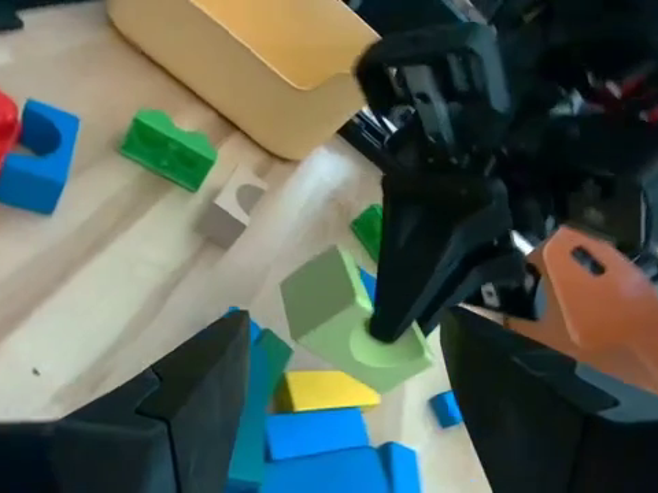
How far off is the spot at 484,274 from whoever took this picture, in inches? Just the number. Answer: 8.5
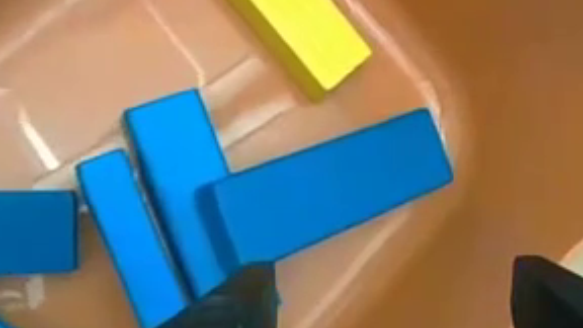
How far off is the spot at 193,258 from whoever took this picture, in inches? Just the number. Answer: 7.8
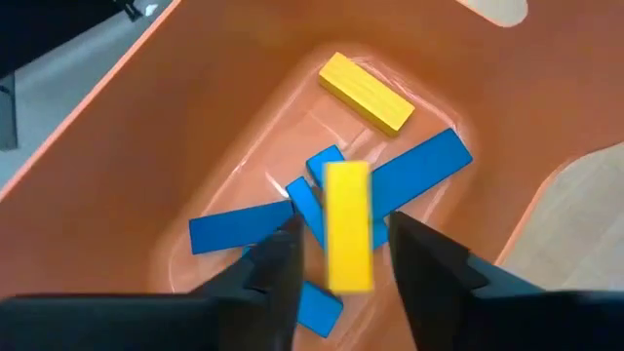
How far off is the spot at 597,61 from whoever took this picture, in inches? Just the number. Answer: 5.6
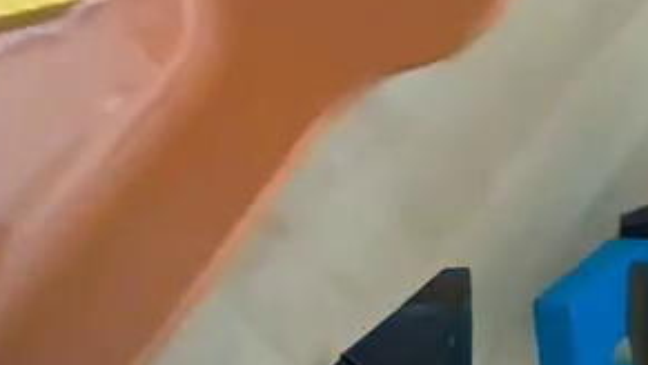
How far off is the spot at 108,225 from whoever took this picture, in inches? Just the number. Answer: 8.2
